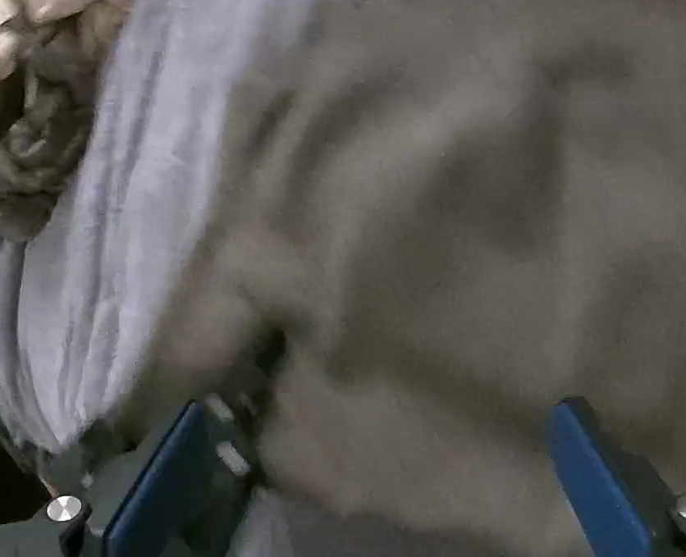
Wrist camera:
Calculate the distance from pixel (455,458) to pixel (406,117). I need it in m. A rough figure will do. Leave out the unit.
0.16
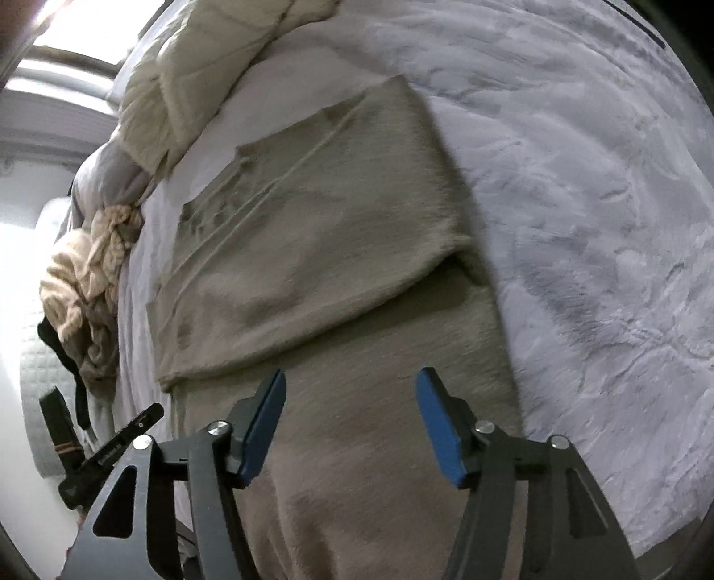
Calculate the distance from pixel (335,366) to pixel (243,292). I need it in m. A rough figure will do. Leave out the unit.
0.12
